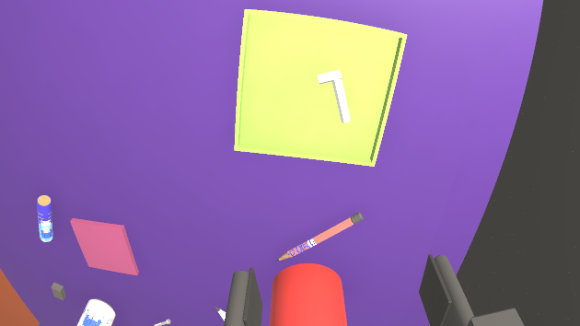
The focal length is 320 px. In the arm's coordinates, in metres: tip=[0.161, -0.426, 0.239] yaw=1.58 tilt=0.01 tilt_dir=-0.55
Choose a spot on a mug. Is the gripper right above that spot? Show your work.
Mug: pixel (307, 309)
Going straight down, the gripper lands at: (319, 116)
Gap right in the picture ~ -0.022 m
Gap up in the picture ~ -0.185 m
Picture right, in the arm's axes = (cos(yaw), sin(yaw)) = (cos(1.58), sin(1.58)) = (-0.009, 1.000)
Picture up, in the arm's axes = (-sin(yaw), cos(yaw)) = (-1.000, -0.009)
Move = gap right * picture right + gap up * picture up = -0.022 * (-0.009, 1.000) + (-0.185) * (-1.000, -0.009) = (0.185, -0.020) m
New position = tip + move = (0.161, -0.426) + (0.185, -0.020) = (0.346, -0.446) m
Distance to move = sqrt(0.185**2 + (-0.020)**2) = 0.186 m
Lined up (within 0.02 m)? 0.186 >= 0.02, so no
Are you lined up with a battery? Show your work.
Battery: pixel (45, 217)
Going straight down, the gripper lands at: (319, 116)
Gap right in the picture ~ -0.356 m
Gap up in the picture ~ -0.087 m
Picture right, in the arm's axes = (cos(yaw), sin(yaw)) = (cos(1.58), sin(1.58)) = (-0.009, 1.000)
Picture up, in the arm's axes = (-sin(yaw), cos(yaw)) = (-1.000, -0.009)
Move = gap right * picture right + gap up * picture up = -0.356 * (-0.009, 1.000) + (-0.087) * (-1.000, -0.009) = (0.090, -0.355) m
New position = tip + move = (0.161, -0.426) + (0.090, -0.355) = (0.251, -0.781) m
Distance to move = sqrt(0.090**2 + (-0.355)**2) = 0.366 m
Lined up (within 0.02 m)? 0.366 >= 0.02, so no
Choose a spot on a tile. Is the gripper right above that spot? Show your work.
Tile: pixel (105, 246)
Going straight down, the gripper lands at: (319, 116)
Gap right in the picture ~ -0.283 m
Gap up in the picture ~ -0.143 m
Picture right, in the arm's axes = (cos(yaw), sin(yaw)) = (cos(1.58), sin(1.58)) = (-0.009, 1.000)
Picture up, in the arm's axes = (-sin(yaw), cos(yaw)) = (-1.000, -0.009)
Move = gap right * picture right + gap up * picture up = -0.283 * (-0.009, 1.000) + (-0.143) * (-1.000, -0.009) = (0.146, -0.282) m
New position = tip + move = (0.161, -0.426) + (0.146, -0.282) = (0.307, -0.708) m
Distance to move = sqrt(0.146**2 + (-0.282)**2) = 0.318 m
Lined up (within 0.02 m)? 0.318 >= 0.02, so no
